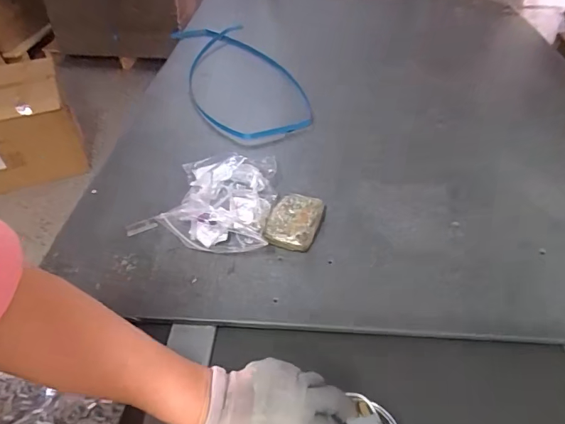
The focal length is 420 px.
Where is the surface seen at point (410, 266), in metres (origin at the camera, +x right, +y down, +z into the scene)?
(0.164, 0.070, 0.527)

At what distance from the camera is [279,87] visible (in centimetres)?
65.1

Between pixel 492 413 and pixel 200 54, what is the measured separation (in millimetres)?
599

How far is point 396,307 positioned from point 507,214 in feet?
0.747

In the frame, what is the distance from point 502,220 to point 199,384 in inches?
17.97

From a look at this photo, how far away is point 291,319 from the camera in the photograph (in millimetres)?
461

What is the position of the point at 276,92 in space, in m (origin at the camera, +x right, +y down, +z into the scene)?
(-0.010, -0.187, 0.659)

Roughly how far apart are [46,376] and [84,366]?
0.086 ft

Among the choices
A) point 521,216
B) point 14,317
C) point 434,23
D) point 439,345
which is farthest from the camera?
point 434,23

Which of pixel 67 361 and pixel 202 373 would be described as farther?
pixel 202 373

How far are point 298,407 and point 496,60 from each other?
1.149 metres

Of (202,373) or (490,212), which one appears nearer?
(202,373)

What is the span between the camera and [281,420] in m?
0.327

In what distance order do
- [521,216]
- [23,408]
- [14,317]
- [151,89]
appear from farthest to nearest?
1. [151,89]
2. [521,216]
3. [23,408]
4. [14,317]

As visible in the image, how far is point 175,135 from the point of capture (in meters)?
0.724

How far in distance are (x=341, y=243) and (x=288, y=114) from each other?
264mm

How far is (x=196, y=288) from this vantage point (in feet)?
1.616

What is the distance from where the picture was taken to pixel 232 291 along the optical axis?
48.9 cm

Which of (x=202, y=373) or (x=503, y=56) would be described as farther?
(x=503, y=56)

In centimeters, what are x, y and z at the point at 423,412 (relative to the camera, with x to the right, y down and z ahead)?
(17.3, 24.6, 49.9)

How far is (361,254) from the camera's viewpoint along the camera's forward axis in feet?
1.744

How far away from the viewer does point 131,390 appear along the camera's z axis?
12.39 inches

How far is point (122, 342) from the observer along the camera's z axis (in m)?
0.321
